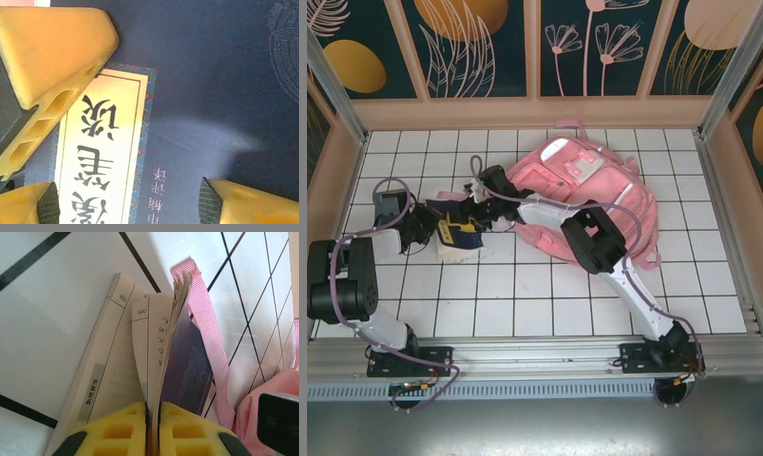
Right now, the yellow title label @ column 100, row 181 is 0.8 inches from the gripper tips.
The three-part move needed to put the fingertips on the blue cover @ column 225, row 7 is 1.0 inches to the right, 2.1 inches up and 0.7 inches forward.
